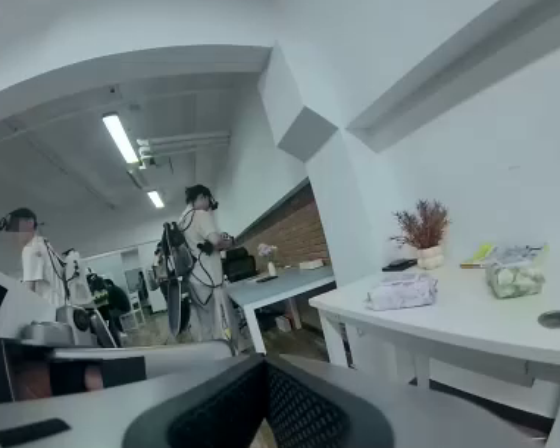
**Question:** How distant is the spot at pixel (406, 323) from the pack at (400, 293)?
**Answer:** The pack at (400, 293) and the spot at pixel (406, 323) are 0.10 m apart.

**Question:** How far from the camera would you say the pack at (400, 293) is?
**Answer:** Looking through the camera, the pack at (400, 293) is about 0.49 m away.

**Question:** What's the z-distance of the spot at pixel (169, 157) from the camera?
**Answer:** The spot at pixel (169, 157) has a depth from the camera of 3.47 m.

**Question:** is the spot at pixel (287, 318) further away than 5.5 m from cam
Yes or no?
**Answer:** no

**Question:** So how far away from us is the spot at pixel (424, 318) in this picture?
**Answer:** The spot at pixel (424, 318) is at a depth of 0.40 m.

**Question:** distance from camera to the spot at pixel (152, 131)?
**Answer:** The spot at pixel (152, 131) has a depth from the camera of 2.95 m.

